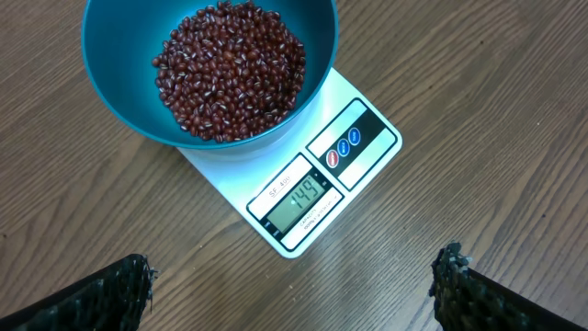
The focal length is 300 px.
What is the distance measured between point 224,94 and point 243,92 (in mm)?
15

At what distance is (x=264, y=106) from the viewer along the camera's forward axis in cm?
23.4

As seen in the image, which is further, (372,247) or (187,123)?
(372,247)

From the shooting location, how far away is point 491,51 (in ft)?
1.00

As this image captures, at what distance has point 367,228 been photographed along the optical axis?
0.892ft

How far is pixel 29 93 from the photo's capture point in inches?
11.50

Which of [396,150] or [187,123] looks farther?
[396,150]

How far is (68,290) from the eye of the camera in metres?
0.07

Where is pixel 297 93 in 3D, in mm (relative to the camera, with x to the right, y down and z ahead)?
(1, -60, 247)

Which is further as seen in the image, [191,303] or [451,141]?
[451,141]

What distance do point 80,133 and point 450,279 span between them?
0.33m

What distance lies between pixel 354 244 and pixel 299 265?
0.05 metres

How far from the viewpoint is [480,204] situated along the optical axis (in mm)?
277

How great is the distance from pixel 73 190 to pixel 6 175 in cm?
6.5

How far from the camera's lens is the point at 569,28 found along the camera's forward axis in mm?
312

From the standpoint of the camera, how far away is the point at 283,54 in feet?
0.80

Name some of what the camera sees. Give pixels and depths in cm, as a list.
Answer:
- white scale (368, 119): 27.1 cm
- wooden bench (497, 109): 29.5 cm
- blue bowl (109, 83): 19.8 cm

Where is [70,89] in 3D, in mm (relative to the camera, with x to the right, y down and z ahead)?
(-224, -76, 293)
